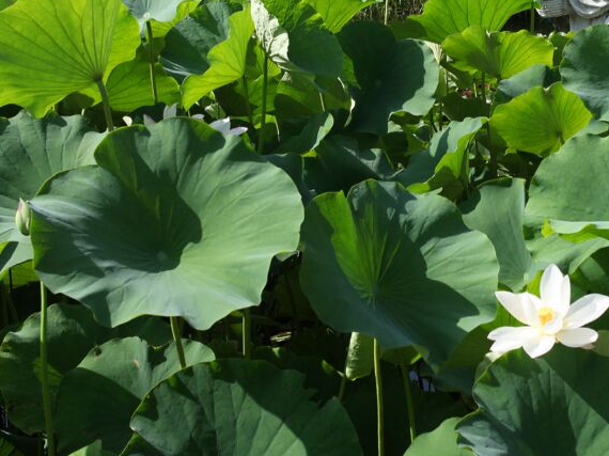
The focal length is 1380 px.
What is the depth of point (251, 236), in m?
2.44
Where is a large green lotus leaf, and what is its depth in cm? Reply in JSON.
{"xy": [166, 224], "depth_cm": 248.3}
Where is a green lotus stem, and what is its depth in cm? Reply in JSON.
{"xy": [46, 383], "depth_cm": 243.4}
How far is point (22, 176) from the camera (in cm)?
264.2
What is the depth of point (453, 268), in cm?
245.9
